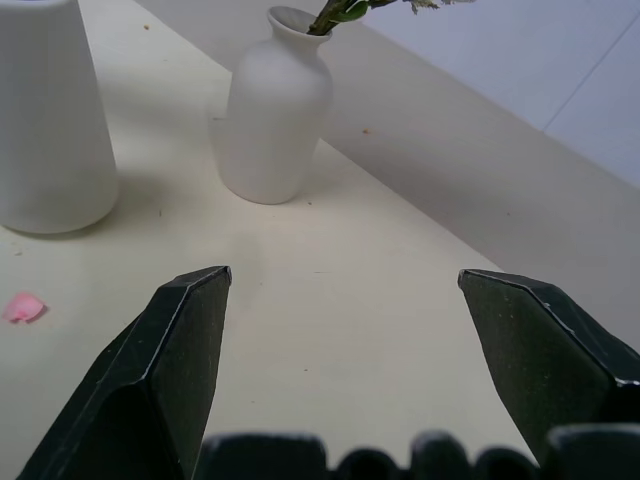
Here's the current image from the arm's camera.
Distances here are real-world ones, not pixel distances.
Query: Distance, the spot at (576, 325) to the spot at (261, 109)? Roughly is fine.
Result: 10 inches.
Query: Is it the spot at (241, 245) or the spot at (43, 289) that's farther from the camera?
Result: The spot at (241, 245).
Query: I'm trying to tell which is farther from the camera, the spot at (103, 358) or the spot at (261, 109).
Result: The spot at (261, 109).
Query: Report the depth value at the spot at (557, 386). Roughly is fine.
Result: 3 inches.
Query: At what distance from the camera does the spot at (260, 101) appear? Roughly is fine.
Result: 11 inches.
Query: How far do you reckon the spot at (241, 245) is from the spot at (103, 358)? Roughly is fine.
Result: 10 inches.
